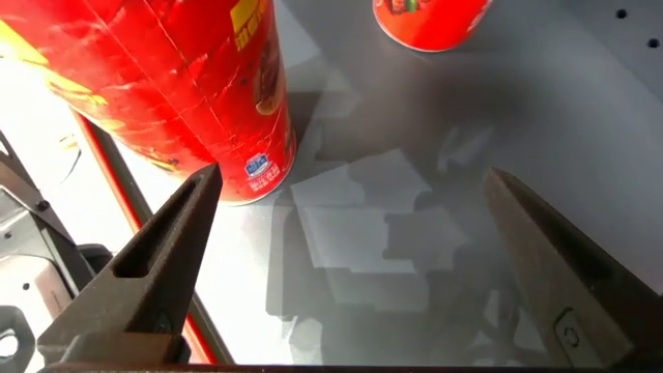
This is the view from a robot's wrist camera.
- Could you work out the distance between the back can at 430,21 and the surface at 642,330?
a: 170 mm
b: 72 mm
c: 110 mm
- a
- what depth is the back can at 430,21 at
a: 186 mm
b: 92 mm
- a
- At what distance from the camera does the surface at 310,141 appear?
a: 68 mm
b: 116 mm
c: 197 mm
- c
